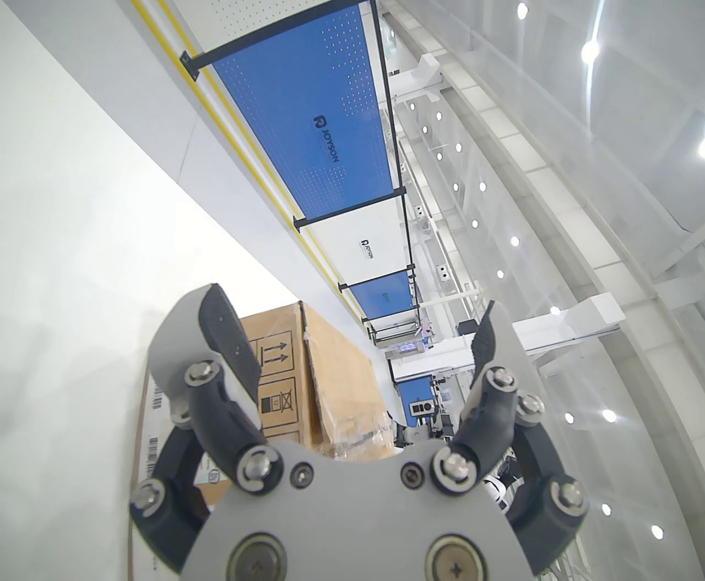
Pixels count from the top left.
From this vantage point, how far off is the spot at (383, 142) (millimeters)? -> about 2051 mm
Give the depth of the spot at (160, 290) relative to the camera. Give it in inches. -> about 11.1 in
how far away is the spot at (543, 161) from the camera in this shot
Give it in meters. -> about 5.296 m
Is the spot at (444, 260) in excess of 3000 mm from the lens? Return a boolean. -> true
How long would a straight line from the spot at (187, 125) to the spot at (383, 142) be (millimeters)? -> about 1347 mm
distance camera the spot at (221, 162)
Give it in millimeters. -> about 1665 mm
